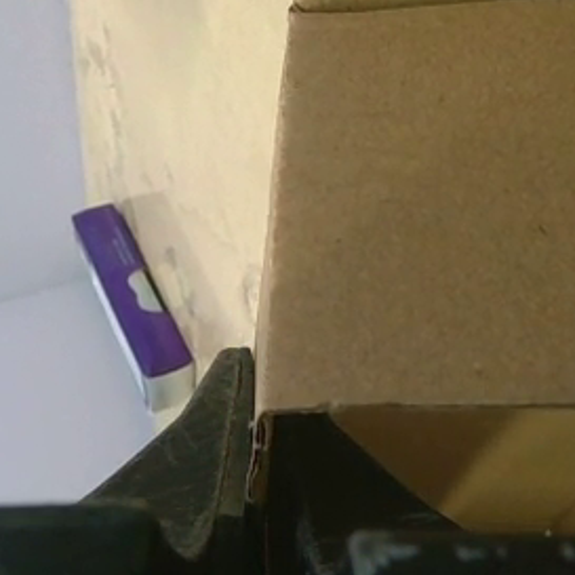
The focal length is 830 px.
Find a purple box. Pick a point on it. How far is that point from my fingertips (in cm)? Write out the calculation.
Where the fingertips would meet: pixel (261, 371), depth ≈ 14.9 cm
Purple box: pixel (156, 352), depth ≈ 63.2 cm
Forward = object depth − fingertip depth = 63.2 − 14.9 = 48.3 cm
Right of the fingertips ≈ -8.4 cm
Down from the fingertips ≈ 4.4 cm
Total distance = √(forward² + right² + down²) = √(48.3² + (-8.4)² + 4.4²) = 49.2 cm
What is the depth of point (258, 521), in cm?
9.4
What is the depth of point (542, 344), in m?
0.083
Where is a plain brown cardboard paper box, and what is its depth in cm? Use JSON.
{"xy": [512, 236], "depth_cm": 8.9}
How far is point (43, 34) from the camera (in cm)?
70.2
